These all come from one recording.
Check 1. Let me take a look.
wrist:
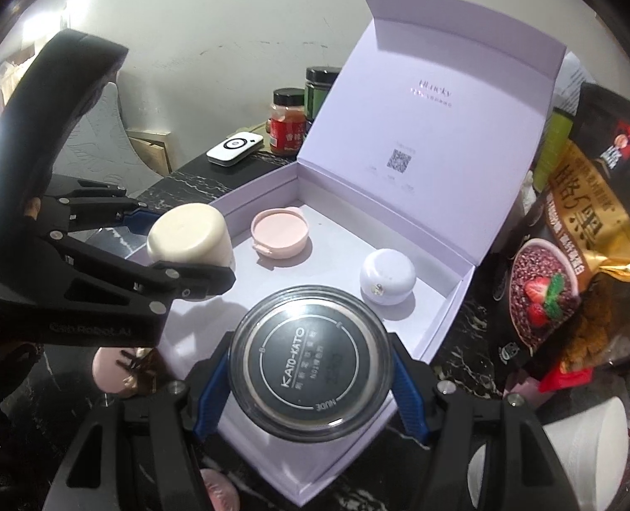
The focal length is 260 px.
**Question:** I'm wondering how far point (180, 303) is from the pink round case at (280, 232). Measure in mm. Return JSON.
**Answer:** {"answer_mm": 121}

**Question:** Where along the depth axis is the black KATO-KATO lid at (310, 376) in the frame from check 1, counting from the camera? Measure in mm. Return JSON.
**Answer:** {"answer_mm": 88}

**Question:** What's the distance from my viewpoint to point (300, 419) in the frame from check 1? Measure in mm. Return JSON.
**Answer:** {"answer_mm": 79}

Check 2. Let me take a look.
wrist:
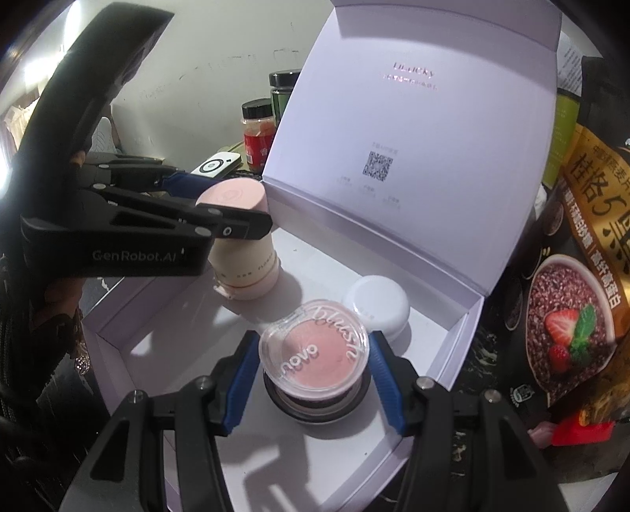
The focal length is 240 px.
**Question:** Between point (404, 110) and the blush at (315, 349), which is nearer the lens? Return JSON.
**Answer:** {"answer": "blush at (315, 349)"}

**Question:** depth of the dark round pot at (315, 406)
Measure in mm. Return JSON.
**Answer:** {"answer_mm": 110}

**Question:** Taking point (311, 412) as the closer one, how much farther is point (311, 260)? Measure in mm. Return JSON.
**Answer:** {"answer_mm": 118}

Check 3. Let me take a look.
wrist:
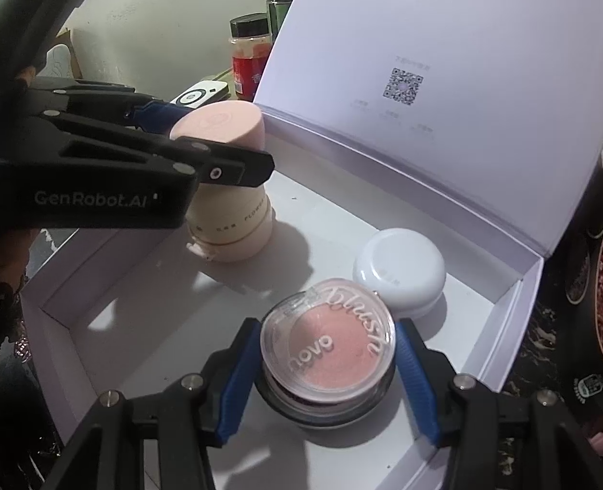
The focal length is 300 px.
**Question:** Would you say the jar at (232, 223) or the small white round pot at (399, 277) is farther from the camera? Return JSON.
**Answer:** {"answer": "jar"}

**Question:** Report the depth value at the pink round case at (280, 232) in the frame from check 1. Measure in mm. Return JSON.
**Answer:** {"answer_mm": 256}

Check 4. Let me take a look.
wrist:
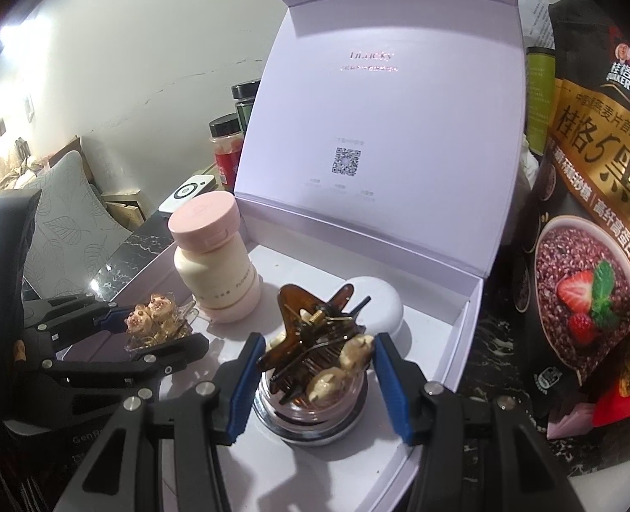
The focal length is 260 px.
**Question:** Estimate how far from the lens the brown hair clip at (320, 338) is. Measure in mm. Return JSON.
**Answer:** {"answer_mm": 104}

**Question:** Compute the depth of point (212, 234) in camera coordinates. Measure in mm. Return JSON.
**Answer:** {"answer_mm": 151}

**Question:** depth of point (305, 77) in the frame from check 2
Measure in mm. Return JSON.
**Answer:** {"answer_mm": 175}

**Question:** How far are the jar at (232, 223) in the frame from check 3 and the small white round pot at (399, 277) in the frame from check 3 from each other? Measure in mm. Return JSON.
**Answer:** {"answer_mm": 94}

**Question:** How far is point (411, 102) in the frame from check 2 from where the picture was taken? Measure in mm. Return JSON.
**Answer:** {"answer_mm": 132}

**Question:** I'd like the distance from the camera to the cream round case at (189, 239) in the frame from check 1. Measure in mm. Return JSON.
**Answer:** {"answer_mm": 133}

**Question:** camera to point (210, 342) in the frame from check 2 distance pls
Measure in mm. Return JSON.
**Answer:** {"answer_mm": 180}

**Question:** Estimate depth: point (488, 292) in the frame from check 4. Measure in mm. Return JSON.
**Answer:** {"answer_mm": 188}

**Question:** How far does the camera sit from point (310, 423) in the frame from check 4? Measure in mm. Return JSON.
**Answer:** {"answer_mm": 110}

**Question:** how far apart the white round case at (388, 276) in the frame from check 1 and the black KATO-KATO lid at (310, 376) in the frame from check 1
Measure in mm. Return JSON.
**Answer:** {"answer_mm": 138}

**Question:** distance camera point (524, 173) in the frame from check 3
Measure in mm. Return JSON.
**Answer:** {"answer_mm": 110}

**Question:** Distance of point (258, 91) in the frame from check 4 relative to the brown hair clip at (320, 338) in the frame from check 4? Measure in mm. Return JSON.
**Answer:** {"answer_mm": 226}

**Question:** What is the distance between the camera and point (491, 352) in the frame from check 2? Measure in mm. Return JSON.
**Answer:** {"answer_mm": 162}

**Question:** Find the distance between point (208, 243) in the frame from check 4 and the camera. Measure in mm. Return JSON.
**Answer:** {"answer_mm": 152}

